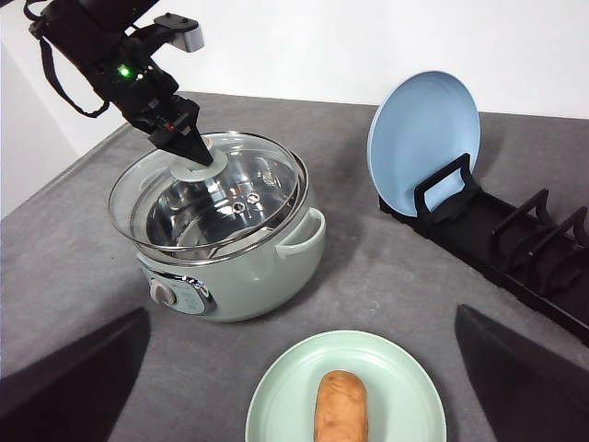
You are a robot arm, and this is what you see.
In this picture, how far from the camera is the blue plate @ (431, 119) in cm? 60.1
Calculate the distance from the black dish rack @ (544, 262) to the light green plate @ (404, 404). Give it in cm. 25.1
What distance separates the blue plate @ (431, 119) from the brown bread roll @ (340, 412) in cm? 41.3
